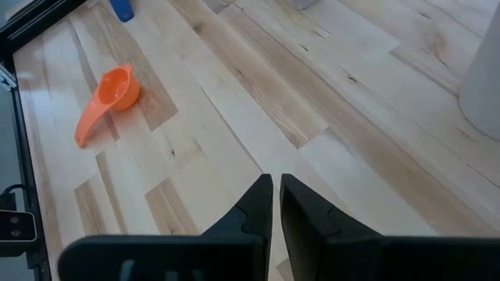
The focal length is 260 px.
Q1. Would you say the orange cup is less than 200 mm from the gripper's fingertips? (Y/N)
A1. N

